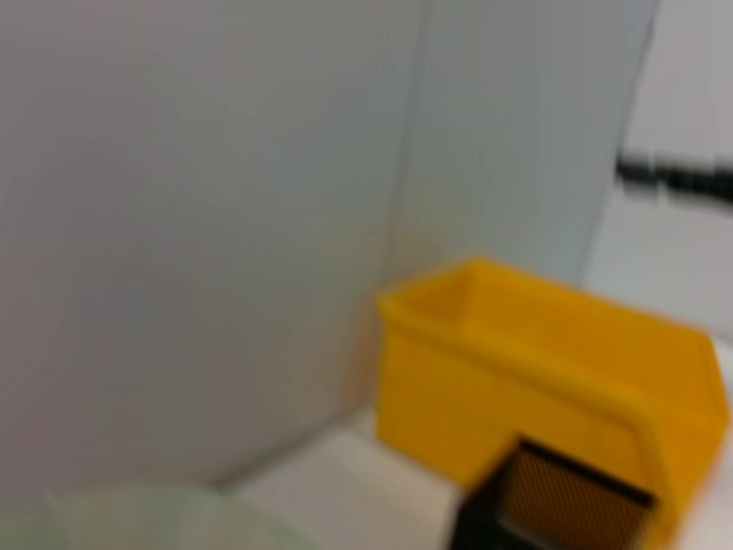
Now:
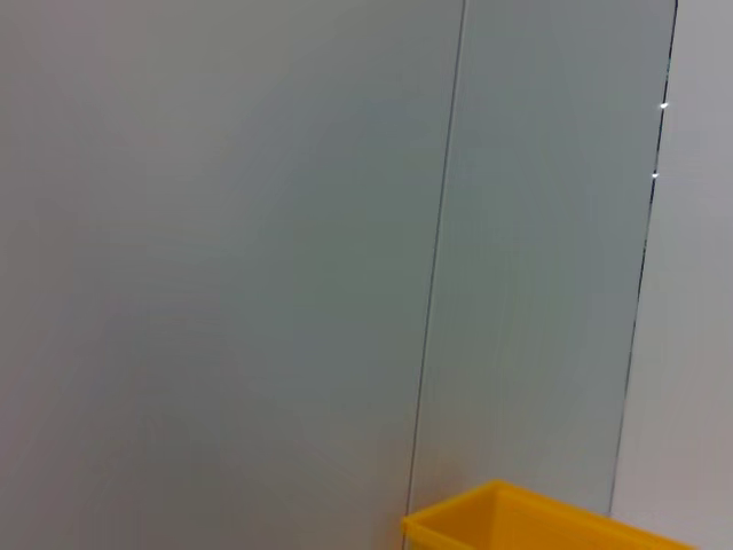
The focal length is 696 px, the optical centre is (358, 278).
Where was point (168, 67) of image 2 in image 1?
out of view
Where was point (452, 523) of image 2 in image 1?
[427, 300]
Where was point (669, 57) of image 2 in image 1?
out of view
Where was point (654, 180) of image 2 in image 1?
out of view
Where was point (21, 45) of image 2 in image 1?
out of view
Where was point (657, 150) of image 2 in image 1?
out of view
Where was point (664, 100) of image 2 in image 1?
out of view
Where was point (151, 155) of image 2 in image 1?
out of view
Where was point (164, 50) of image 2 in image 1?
out of view
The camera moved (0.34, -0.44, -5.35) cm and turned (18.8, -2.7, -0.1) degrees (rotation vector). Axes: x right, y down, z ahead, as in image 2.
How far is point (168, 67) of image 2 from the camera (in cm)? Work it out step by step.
Same point in image 1: out of view, so can't triangulate
Estimated depth ≈ 35.6 cm
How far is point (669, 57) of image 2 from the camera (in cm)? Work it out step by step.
Same point in image 1: out of view, so can't triangulate
Estimated depth ≈ 77.7 cm
